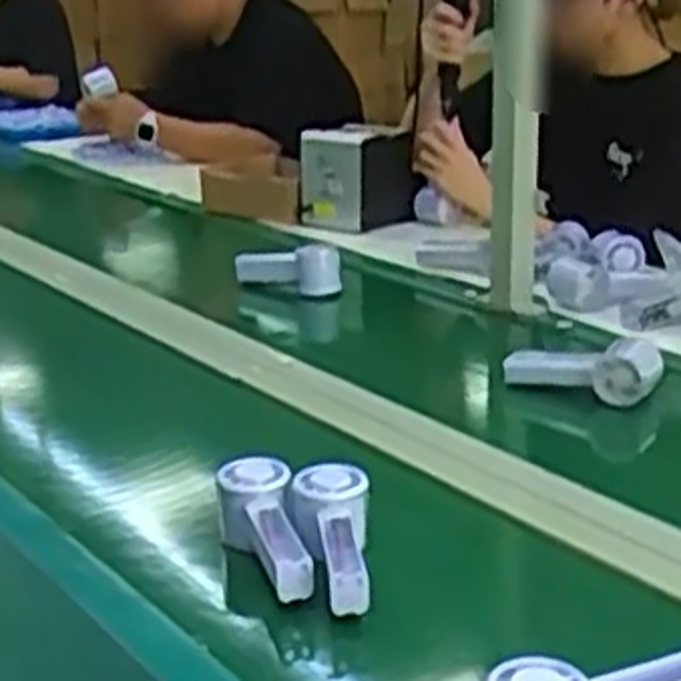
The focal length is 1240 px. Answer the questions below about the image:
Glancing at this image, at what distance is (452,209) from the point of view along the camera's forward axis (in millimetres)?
2149

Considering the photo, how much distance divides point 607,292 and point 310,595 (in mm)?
830

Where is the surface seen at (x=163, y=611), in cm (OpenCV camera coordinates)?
(-13.5, 20.7, 93.3)

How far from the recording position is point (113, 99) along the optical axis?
2520mm

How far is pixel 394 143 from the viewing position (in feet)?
6.770

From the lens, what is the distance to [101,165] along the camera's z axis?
2661 mm

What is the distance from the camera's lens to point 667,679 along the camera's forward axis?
73.3 cm

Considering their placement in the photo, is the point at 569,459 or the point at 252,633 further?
the point at 569,459

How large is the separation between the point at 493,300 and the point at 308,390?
43.6 centimetres

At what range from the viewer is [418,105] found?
79.70 inches

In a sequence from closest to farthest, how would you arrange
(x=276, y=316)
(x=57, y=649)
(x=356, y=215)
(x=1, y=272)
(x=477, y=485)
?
(x=57, y=649), (x=477, y=485), (x=276, y=316), (x=356, y=215), (x=1, y=272)

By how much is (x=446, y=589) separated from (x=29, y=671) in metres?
0.562

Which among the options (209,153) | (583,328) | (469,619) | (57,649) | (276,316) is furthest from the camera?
(209,153)

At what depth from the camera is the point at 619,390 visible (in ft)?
4.204

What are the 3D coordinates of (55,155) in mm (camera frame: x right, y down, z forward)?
(-633, -408, 2780)

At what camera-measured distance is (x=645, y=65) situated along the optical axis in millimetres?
2138

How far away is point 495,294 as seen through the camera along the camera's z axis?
1629 mm

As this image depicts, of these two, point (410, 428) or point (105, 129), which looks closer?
point (410, 428)

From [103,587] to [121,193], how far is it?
5.431 feet

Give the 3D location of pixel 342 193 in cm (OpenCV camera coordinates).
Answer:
(0.2, -22.9, 197.9)

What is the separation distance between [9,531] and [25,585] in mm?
91

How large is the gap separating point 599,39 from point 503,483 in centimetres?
110.0
